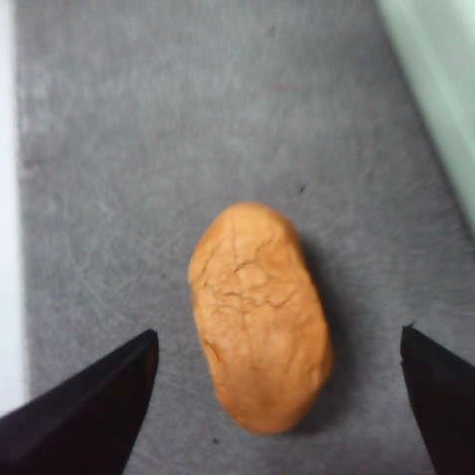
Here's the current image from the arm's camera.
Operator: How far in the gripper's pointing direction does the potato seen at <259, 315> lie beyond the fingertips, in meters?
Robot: Close to 0.039 m.
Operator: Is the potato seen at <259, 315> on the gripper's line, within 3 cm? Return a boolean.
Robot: true
